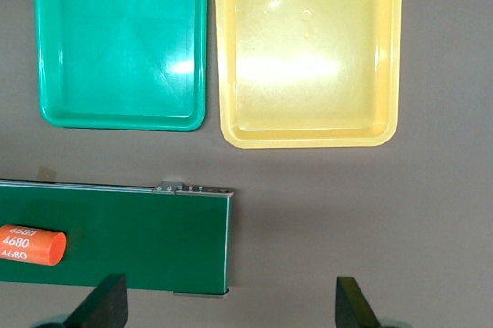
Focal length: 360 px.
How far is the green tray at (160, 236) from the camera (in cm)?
54.9
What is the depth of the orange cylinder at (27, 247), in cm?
49.1
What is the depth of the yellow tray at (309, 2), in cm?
52.3
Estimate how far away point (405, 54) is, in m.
0.54
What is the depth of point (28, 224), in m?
0.52
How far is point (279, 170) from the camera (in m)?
0.57
